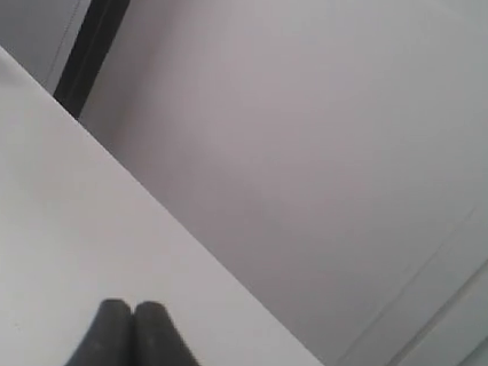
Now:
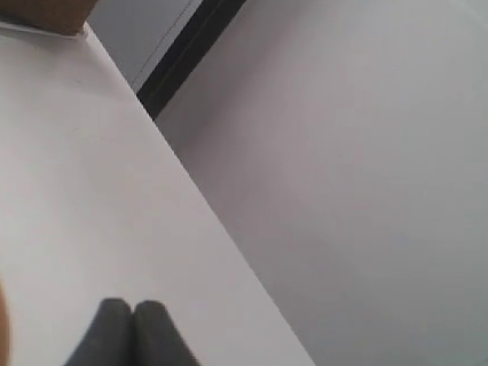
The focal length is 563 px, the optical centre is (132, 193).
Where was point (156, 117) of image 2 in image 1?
[78, 115]
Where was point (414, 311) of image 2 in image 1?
[348, 239]
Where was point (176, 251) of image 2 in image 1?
[95, 209]
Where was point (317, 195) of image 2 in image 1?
[241, 153]
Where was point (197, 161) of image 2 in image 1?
[126, 149]
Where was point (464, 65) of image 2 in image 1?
[342, 1]
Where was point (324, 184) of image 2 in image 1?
[245, 141]
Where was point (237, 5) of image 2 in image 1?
out of view
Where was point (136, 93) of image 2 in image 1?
[50, 91]
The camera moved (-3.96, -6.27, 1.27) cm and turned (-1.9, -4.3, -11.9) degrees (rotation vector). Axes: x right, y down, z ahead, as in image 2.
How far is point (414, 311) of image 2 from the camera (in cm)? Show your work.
In image 1: (348, 239)
Lens distortion: small
Without the rotation = (348, 239) rotated by (1.9, 4.3, 11.9) degrees = (384, 271)
Disparity in y = 271 − 311 = -40 px
Pixels from centre = 271 − 193 = 78 px
Depth = (focal length × move down − pixels from centre × move ahead) ÷ disparity = (563 × (-6.27) − 78 × 1.27) ÷ (-40) = (-3530.01 − 99.06) ÷ (-40) = -3629.07 ÷ (-40) = 90.7 cm
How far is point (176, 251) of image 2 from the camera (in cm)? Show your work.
In image 1: (95, 209)
Lens distortion: small
Without the rotation = (95, 209) rotated by (1.9, 4.3, 11.9) degrees = (136, 187)
Disparity in y = 187 − 251 = -64 px
Pixels from centre = 187 − 193 = -6 px
Depth = (focal length × move down − pixels from centre × move ahead) ÷ disparity = (563 × (-6.27) − (-6) × 1.27) ÷ (-64) = (-3530.01 − (-7.62)) ÷ (-64) = -3522.39 ÷ (-64) = 55.0 cm
